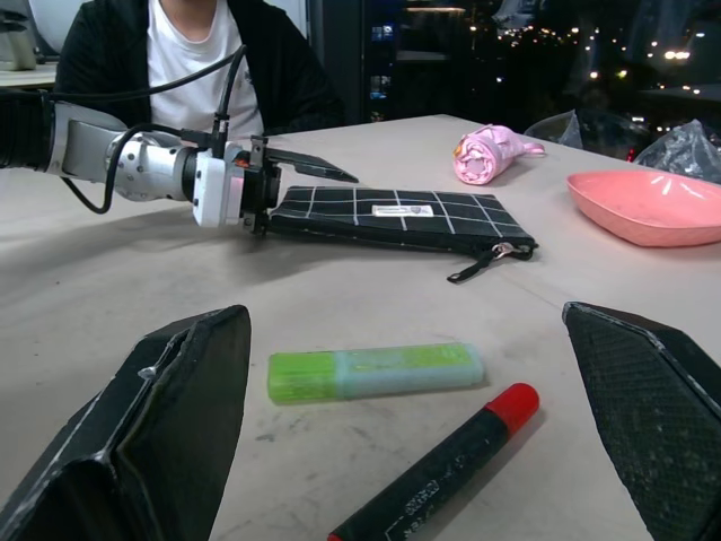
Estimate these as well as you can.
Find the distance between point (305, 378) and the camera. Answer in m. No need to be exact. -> Close to 0.23 m.
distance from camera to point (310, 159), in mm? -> About 403 mm.
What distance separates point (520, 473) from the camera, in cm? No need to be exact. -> Around 19 cm.
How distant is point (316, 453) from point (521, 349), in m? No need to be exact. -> Roughly 0.14 m.
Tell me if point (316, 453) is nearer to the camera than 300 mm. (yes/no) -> yes
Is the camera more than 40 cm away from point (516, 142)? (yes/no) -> yes
